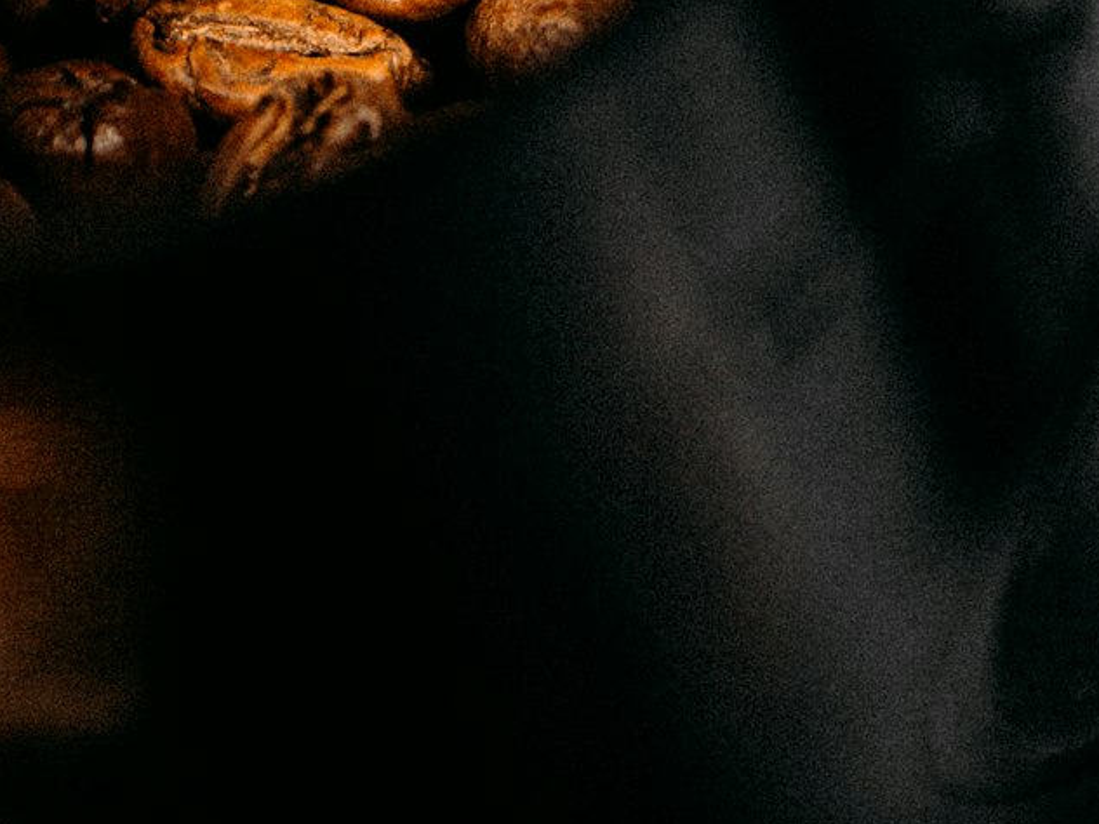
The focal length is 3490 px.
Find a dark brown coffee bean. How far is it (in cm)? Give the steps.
Pixel: (261, 47)
Endpoints: (131, 42), (418, 56)
Apparent size = √((418 - 131)² + (56 - 42)²) = 287 px
Physical size ≈ 1.1 cm
Distance from the camera = focal length × physical size / apparent size = 3490 × 1.1 / 287 = 13.4 cm
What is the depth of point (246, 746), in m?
0.117
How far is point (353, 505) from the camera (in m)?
0.112
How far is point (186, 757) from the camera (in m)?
0.118
